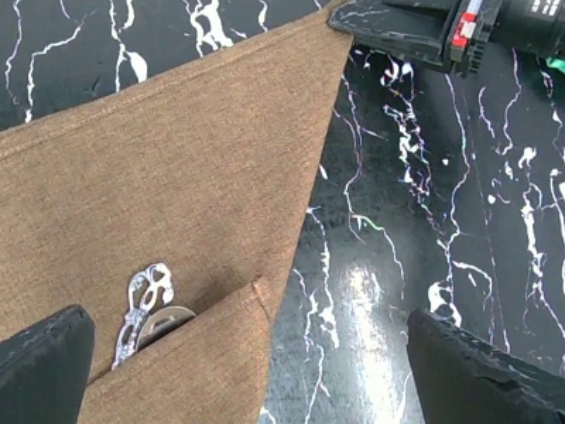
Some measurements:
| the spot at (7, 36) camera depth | 31.0 centimeters. |
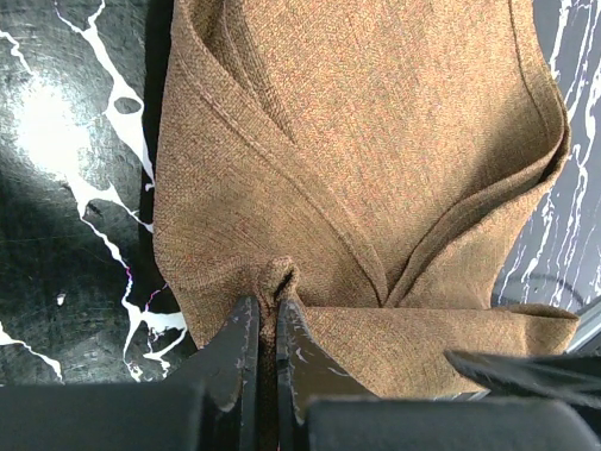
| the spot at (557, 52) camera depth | 27.7 centimeters. |
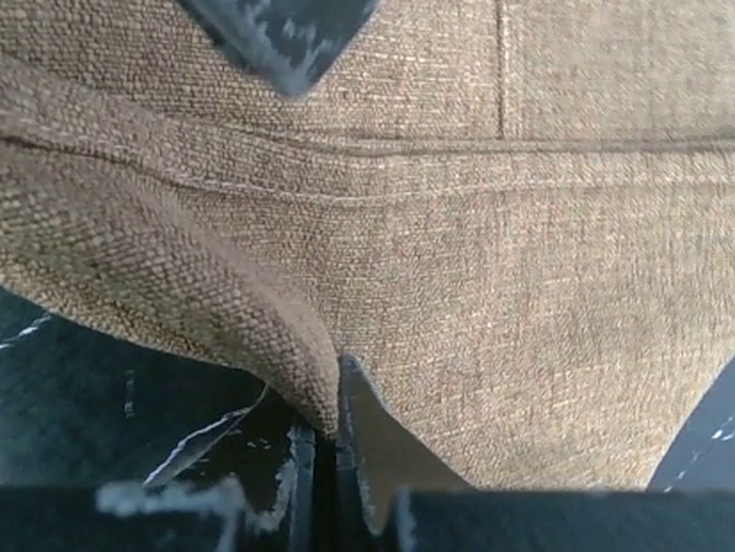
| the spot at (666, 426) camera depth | 21.4 centimeters. |
